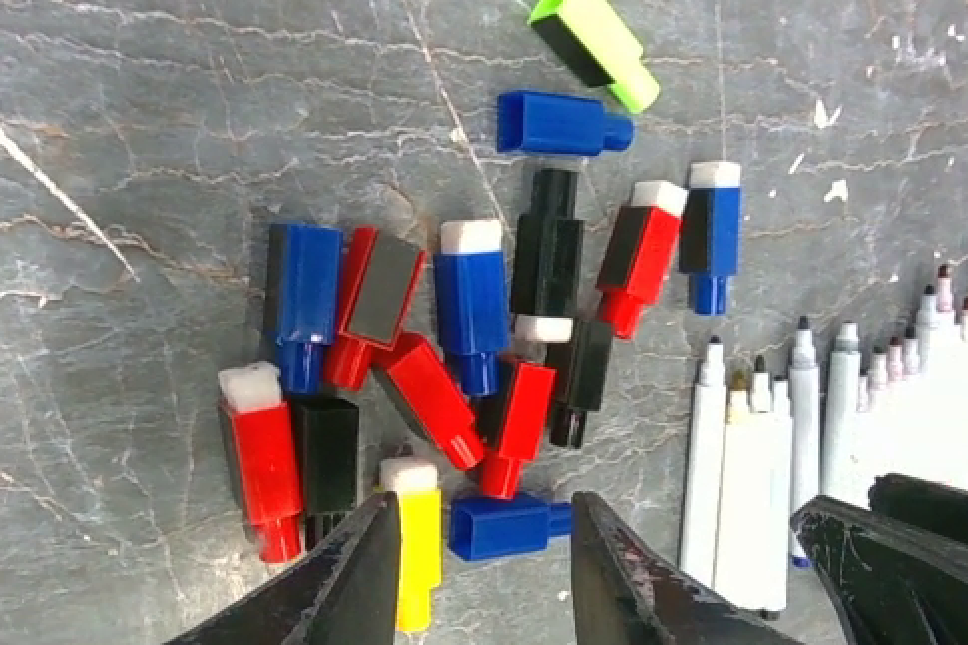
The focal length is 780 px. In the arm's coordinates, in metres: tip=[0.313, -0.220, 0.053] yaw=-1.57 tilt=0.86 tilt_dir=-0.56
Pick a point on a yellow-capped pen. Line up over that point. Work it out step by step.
Yellow-capped pen: pixel (573, 16)
Where the gripper would land: (411, 474)
Gap right in the picture: about 0.039 m
Gap up in the picture: about 0.100 m
Picture right, in the arm's axes = (cos(yaw), sin(yaw)) = (cos(-1.57), sin(-1.57)) = (0.001, -1.000)
Picture up, in the arm's axes = (-sin(yaw), cos(yaw)) = (1.000, 0.001)
Move = gap right * picture right + gap up * picture up = 0.039 * (0.001, -1.000) + 0.100 * (1.000, 0.001) = (0.100, -0.039) m
New position = tip + move = (0.313, -0.220) + (0.100, -0.039) = (0.413, -0.259) m
Length of the move = sqrt(0.100^2 + (-0.039)^2) = 0.107 m
Lined up before the move (within 0.02 m)? 0.107 >= 0.02, so no
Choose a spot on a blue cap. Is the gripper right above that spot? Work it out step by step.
Blue cap: pixel (298, 356)
Where the gripper would land: (411, 474)
Gap right in the picture: about -0.025 m
Gap up in the picture: about 0.028 m
Picture right, in the arm's axes = (cos(yaw), sin(yaw)) = (cos(-1.57), sin(-1.57)) = (0.001, -1.000)
Picture up, in the arm's axes = (-sin(yaw), cos(yaw)) = (1.000, 0.001)
Move = gap right * picture right + gap up * picture up = -0.025 * (0.001, -1.000) + 0.028 * (1.000, 0.001) = (0.028, 0.025) m
New position = tip + move = (0.313, -0.220) + (0.028, 0.025) = (0.341, -0.195) m
Length of the move = sqrt(0.028^2 + 0.025^2) = 0.038 m
Lined up (within 0.02 m)? 0.038 >= 0.02, so no
